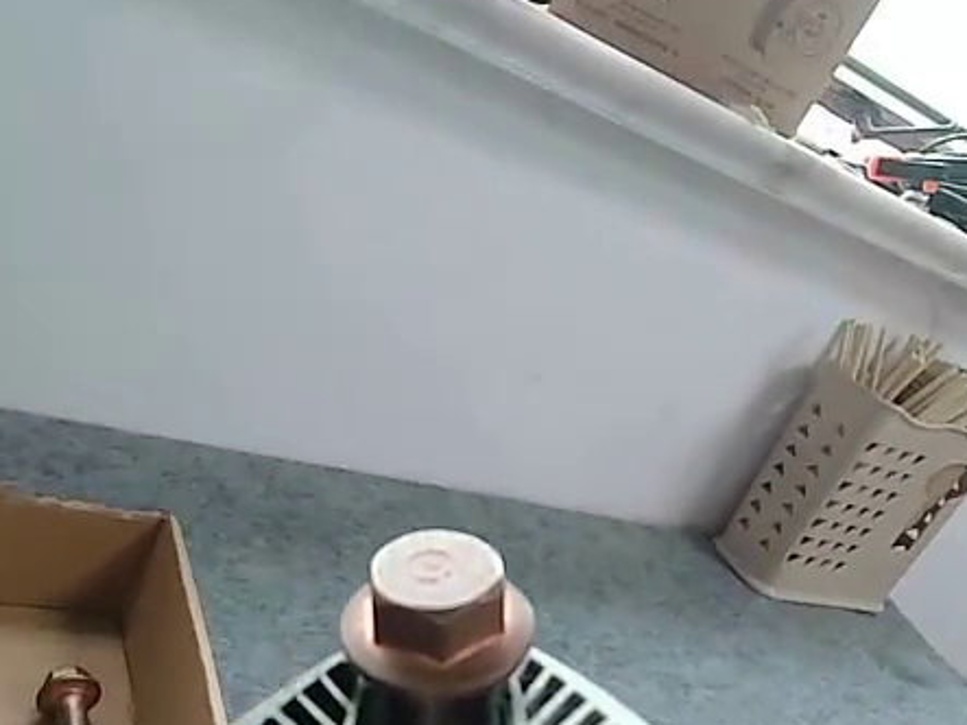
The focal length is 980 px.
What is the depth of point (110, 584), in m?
0.387
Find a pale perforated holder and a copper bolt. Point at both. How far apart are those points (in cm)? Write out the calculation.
Pale perforated holder: at (856, 485), depth ≈ 66.0 cm
Copper bolt: at (439, 627), depth ≈ 11.0 cm
Difference in the image plane ≈ 26.3 cm
Depth difference = 66.0 - 11.0 = 55.0 cm
Straight-line distance = √(difference in the image plane² + depth difference²) = √(26.3² + 55.0²) = 61.0 cm
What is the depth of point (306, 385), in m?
0.538
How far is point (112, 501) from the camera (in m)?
0.459
